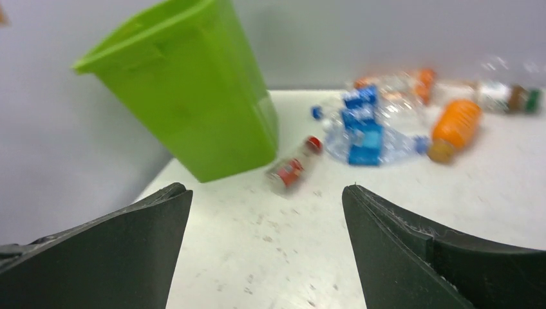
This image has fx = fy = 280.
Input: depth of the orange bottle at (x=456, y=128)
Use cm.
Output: 48.8 cm
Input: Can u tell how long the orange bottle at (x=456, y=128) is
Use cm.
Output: 12.6 cm
